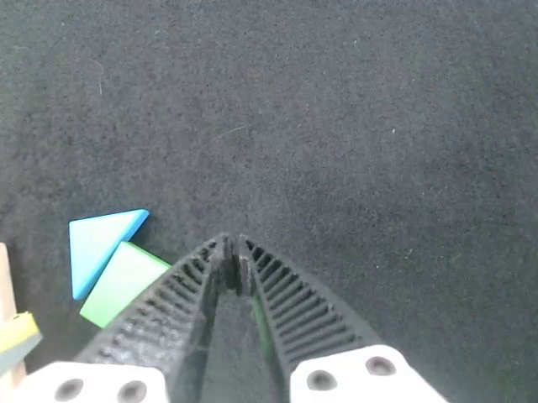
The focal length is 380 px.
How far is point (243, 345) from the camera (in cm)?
16.3
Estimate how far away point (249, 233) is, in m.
0.17
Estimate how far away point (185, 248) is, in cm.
17.2
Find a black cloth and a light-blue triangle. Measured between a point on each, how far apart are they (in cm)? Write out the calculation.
Black cloth: at (357, 134), depth ≈ 17.4 cm
Light-blue triangle: at (96, 237), depth ≈ 16.8 cm
Difference across the image ≈ 12.5 cm
Depth difference = 17.4 − 16.8 = 0.6 cm
Straight-line distance = √(difference across the image² + depth difference²) = √(12.5² + 0.6²) = 12.5 cm
